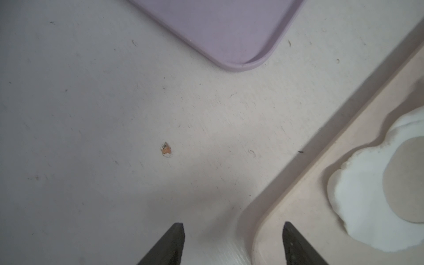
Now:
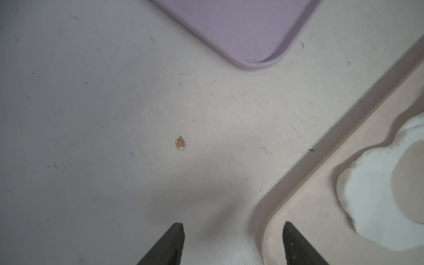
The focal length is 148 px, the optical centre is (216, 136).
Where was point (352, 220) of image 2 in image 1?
[343, 222]
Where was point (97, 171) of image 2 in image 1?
[81, 181]
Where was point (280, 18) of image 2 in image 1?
[265, 16]
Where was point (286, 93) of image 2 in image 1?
[274, 94]
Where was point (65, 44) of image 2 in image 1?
[42, 50]
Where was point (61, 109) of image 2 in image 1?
[41, 119]
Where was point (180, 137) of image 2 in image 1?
[166, 143]
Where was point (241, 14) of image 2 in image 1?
[225, 12]
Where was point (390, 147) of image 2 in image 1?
[381, 146]
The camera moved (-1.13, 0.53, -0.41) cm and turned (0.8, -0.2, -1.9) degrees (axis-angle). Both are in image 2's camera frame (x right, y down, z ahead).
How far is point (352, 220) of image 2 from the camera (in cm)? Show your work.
Same point in image 1: (343, 222)
Lens distortion: small, but non-square pixels can throw off triangulation
Depth by eye ≈ 12.6 cm
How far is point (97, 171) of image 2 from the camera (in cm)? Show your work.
Same point in image 1: (81, 181)
Lens distortion: small
Corrected for the turn = (81, 181) rotated by (-0.8, 0.2, 1.9) degrees = (80, 179)
Shift in x = 80 − 97 = -17 px
Pixels from centre = 80 − 216 = -136 px
Depth = (focal length × move right − pixels from centre × move ahead) ÷ shift = (148 × (-1.13) − (-136) × (-0.41)) ÷ (-17) = (-167.24 − 55.76) ÷ (-17) = -223 ÷ (-17) = 13.1 cm
